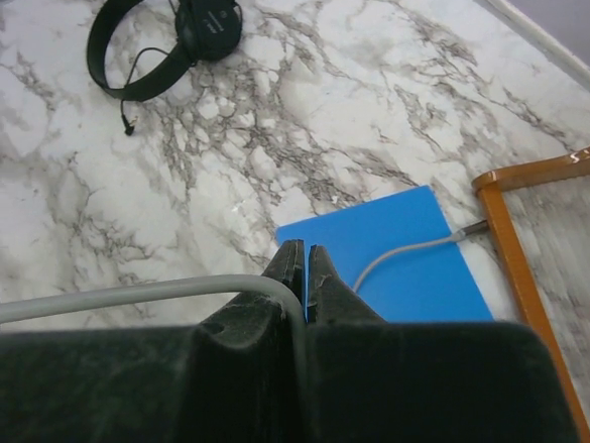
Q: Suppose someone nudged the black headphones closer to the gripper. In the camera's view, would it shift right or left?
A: right
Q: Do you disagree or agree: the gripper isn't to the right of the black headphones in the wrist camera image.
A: disagree
